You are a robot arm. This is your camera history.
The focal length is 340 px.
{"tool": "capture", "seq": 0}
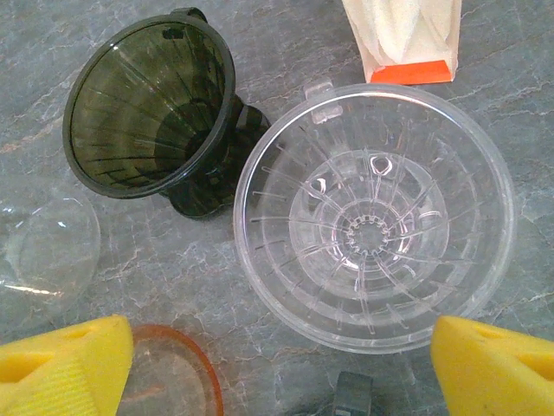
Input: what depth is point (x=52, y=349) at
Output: Point (x=52, y=349) lies at roughly 71 mm from the camera.
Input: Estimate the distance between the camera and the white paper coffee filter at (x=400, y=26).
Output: The camera sees the white paper coffee filter at (x=400, y=26) at a depth of 182 mm.
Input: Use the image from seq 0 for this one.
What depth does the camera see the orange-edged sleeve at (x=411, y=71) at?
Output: The orange-edged sleeve at (x=411, y=71) has a depth from the camera of 218 mm.
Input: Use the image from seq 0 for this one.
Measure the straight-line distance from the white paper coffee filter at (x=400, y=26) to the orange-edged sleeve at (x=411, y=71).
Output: The vector from the white paper coffee filter at (x=400, y=26) to the orange-edged sleeve at (x=411, y=71) has a length of 43 mm.
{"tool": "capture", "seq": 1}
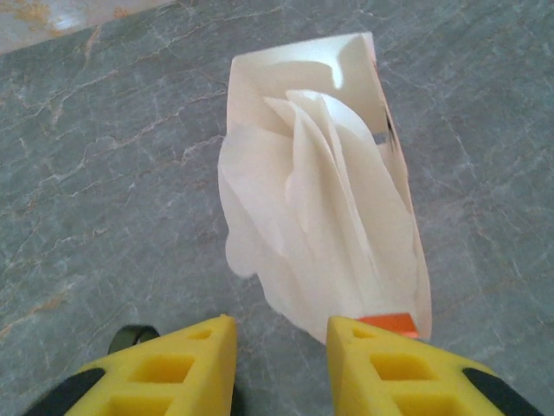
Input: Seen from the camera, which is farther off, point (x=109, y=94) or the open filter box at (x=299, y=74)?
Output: Of point (x=109, y=94) and the open filter box at (x=299, y=74), the one farther from the camera is point (x=109, y=94).
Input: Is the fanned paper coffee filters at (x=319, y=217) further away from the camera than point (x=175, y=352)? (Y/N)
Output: Y
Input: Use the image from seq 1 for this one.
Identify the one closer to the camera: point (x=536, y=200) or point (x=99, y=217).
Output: Looking at point (x=536, y=200) and point (x=99, y=217), the camera sits closer to point (x=536, y=200).
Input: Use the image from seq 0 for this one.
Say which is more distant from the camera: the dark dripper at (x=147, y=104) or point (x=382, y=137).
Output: Between the dark dripper at (x=147, y=104) and point (x=382, y=137), the one lying at greater depth is the dark dripper at (x=147, y=104).
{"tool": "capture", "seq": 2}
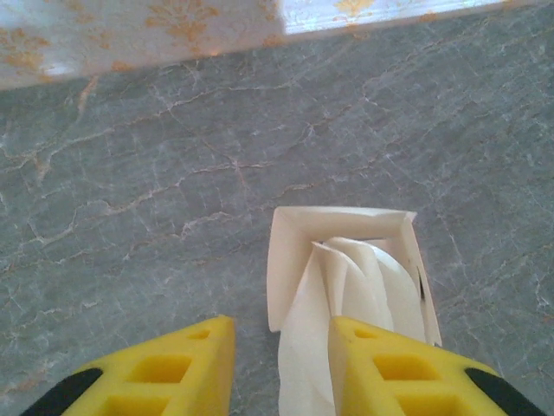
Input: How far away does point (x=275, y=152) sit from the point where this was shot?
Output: Point (x=275, y=152) is at a depth of 277 mm.
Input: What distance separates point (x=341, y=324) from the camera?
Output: The range from the camera to point (x=341, y=324) is 83 mm.
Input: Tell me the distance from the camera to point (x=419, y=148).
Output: The z-distance from the camera to point (x=419, y=148) is 270 mm.
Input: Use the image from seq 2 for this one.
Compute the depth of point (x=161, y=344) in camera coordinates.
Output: The photo places point (x=161, y=344) at a depth of 73 mm.
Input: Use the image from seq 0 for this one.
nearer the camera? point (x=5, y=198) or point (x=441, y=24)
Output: Between point (x=5, y=198) and point (x=441, y=24), the one more in the foreground is point (x=441, y=24).
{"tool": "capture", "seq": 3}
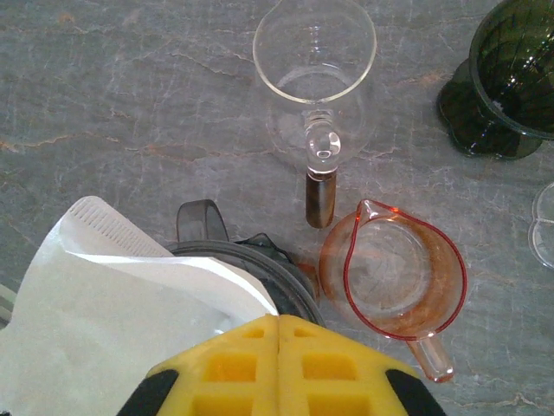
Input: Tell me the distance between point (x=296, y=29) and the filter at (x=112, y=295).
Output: The distance separating point (x=296, y=29) and the filter at (x=112, y=295) is roughly 246 mm.
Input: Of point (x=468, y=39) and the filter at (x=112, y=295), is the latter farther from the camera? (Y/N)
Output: N
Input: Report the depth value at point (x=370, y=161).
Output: The distance between the lens and point (x=370, y=161) is 305 mm.
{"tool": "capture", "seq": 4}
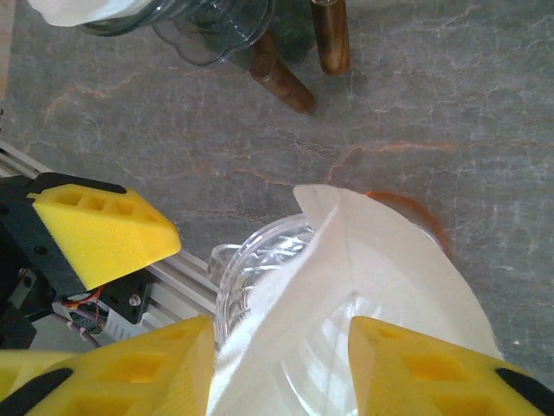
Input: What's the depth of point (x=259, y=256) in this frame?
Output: In camera coordinates, point (x=259, y=256) has a depth of 146 mm.
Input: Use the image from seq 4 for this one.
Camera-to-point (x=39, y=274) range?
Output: Looking through the camera, point (x=39, y=274) is about 169 mm away.
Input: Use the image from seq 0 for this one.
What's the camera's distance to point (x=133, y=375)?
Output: Point (x=133, y=375) has a depth from the camera of 231 mm.
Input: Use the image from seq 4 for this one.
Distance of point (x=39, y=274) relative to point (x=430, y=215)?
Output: The distance separating point (x=430, y=215) and point (x=39, y=274) is roughly 259 mm.
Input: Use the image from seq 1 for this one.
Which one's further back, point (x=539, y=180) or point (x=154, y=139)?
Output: Ranking point (x=539, y=180) and point (x=154, y=139) by depth, the farther comes out as point (x=154, y=139).
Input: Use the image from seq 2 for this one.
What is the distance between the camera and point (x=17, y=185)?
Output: The depth of point (x=17, y=185) is 284 mm.
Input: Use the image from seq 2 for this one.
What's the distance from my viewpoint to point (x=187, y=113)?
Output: The z-distance from the camera to point (x=187, y=113) is 290 mm.
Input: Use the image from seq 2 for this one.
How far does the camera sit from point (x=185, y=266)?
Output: The distance from the camera to point (x=185, y=266) is 259 mm.
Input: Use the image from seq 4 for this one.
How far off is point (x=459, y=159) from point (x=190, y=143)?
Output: Between point (x=190, y=143) and point (x=459, y=159), the distance is 250 mm.
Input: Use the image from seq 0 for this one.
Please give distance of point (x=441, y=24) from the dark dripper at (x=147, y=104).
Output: Taking depth into account, point (x=441, y=24) and the dark dripper at (x=147, y=104) are 176 mm apart.
